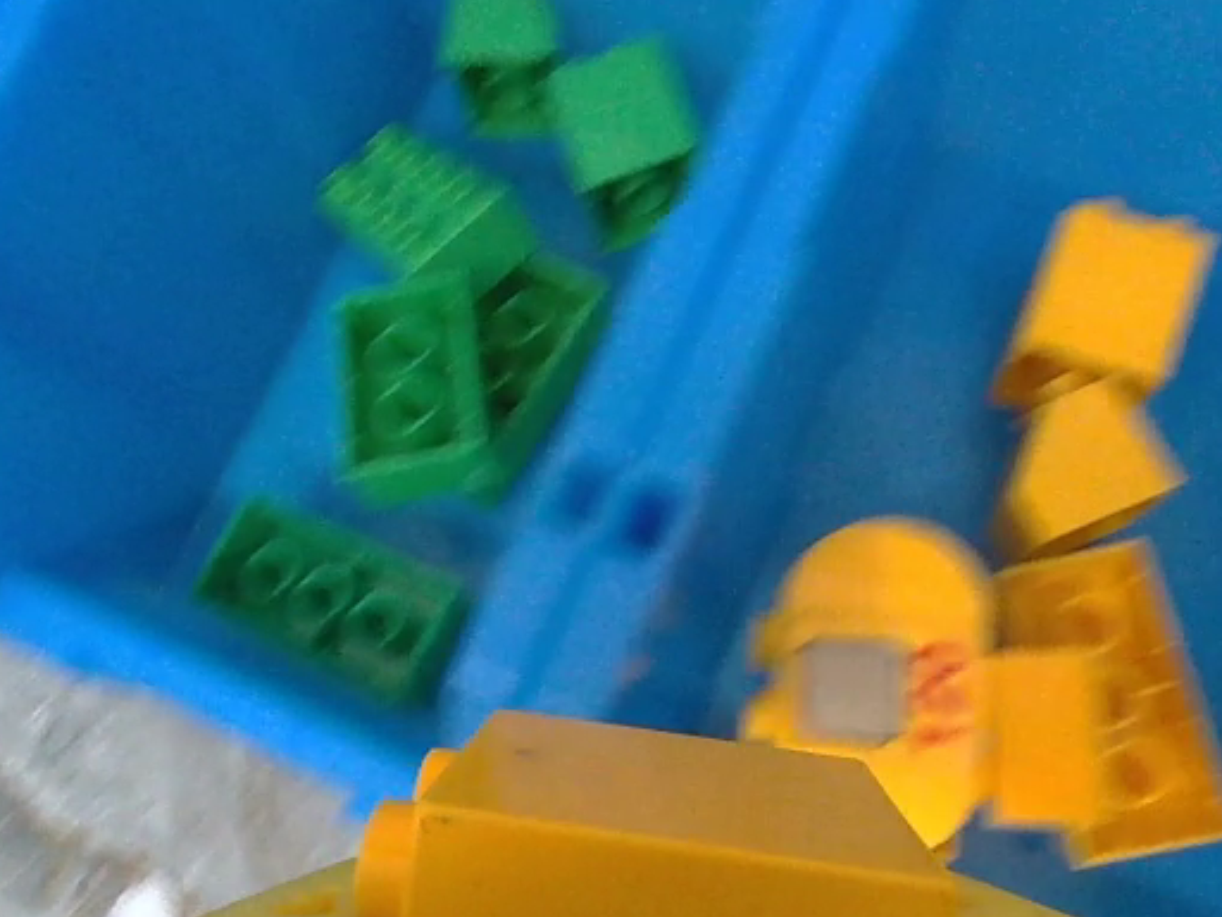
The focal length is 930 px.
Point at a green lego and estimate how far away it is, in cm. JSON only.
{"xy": [620, 105], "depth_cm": 24.3}
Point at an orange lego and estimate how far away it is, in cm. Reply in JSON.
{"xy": [1118, 284], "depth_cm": 21.2}
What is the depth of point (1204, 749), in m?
0.192
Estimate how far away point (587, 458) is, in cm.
13.9
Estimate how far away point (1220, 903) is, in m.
0.204
